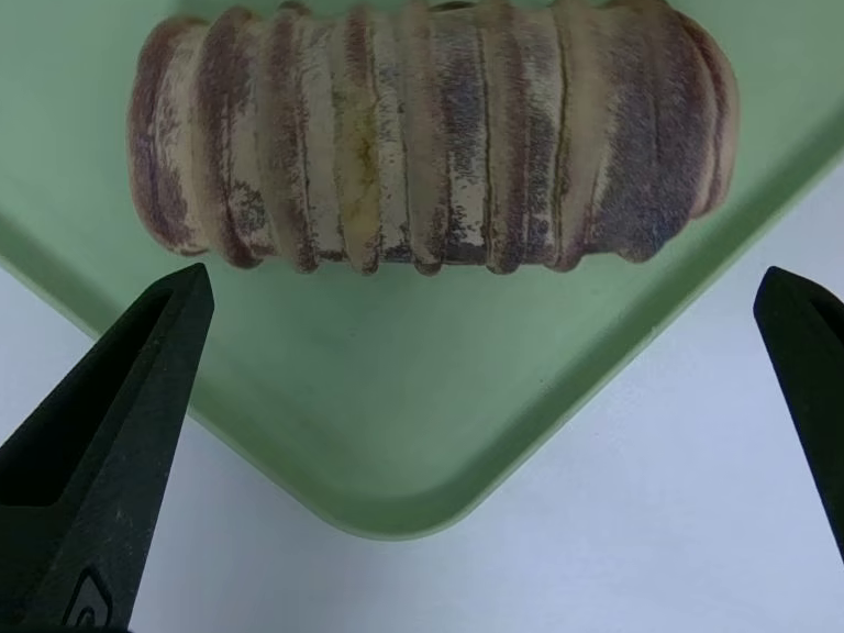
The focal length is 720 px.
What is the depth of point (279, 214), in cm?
16.6
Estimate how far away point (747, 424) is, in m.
0.23
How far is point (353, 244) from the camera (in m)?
0.17
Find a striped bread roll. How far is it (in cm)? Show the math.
Location: (495, 134)
Edge pixels: (129, 137), (736, 128)
Size in the image = √((736 - 129)² + (137 - 128)²) = 607 px
True size ≈ 14.4 cm
Depth = focal length · true size / size in the image = 720 · 14.4 / 607 = 17.1 cm
